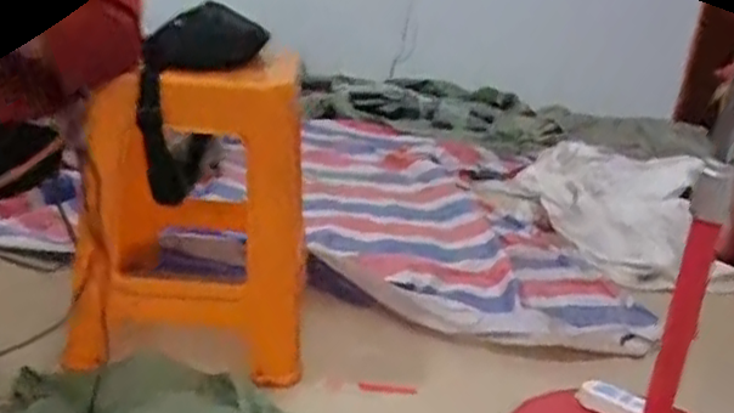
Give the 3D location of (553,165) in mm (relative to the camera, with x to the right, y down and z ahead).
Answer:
(533, -116, 2226)

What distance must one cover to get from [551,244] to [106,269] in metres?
0.916

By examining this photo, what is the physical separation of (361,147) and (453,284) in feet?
2.652

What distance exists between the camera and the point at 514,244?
1688 millimetres

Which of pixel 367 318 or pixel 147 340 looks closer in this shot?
pixel 147 340

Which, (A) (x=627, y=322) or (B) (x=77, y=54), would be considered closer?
(B) (x=77, y=54)

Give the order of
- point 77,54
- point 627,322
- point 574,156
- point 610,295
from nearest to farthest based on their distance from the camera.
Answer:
point 77,54
point 627,322
point 610,295
point 574,156

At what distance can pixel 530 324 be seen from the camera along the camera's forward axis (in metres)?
1.504

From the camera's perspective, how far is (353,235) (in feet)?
5.921

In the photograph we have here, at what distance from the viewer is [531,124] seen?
2.465m

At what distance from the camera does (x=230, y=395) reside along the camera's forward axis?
1132 millimetres

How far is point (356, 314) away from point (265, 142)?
1.728ft

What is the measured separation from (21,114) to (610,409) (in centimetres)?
96.2

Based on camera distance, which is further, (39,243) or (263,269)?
(39,243)

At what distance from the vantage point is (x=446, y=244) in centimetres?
166.7

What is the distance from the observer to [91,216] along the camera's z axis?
112.8cm

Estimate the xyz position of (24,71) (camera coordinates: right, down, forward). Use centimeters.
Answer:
(-50.1, -19.9, 114.1)

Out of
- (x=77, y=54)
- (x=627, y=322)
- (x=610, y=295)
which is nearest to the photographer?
(x=77, y=54)

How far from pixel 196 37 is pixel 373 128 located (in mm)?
1288

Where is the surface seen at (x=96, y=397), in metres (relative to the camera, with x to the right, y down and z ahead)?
(-0.375, 0.266, 1.081)

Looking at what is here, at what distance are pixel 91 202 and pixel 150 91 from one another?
186 millimetres

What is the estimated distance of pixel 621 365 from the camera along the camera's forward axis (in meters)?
1.271

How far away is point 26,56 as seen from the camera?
1144mm
